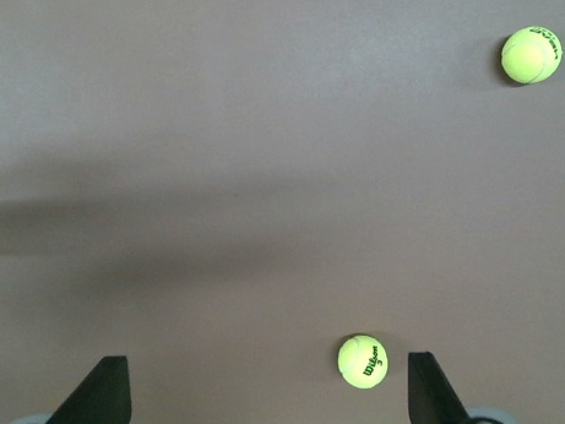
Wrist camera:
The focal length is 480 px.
(1) How far is the surface at (x=161, y=387) from me, looking through this camera?
Solution: The depth of the surface at (x=161, y=387) is 0.728 meters.
(2) I need to know: is the surface at (x=365, y=253) over 1 meter from the camera?
Solution: no
(3) If you measured straight from the surface at (x=374, y=264) to the surface at (x=416, y=140) with a ruler, what would you get?
Solution: The distance from the surface at (x=374, y=264) to the surface at (x=416, y=140) is 0.180 meters.
(4) how far away is the surface at (x=416, y=140) from the camera in this shot
Solution: In this image, the depth of the surface at (x=416, y=140) is roughly 0.618 meters.
(5) Estimate the camera's range to the surface at (x=398, y=99).
Solution: From where the picture was taken, the surface at (x=398, y=99) is about 0.608 meters away.
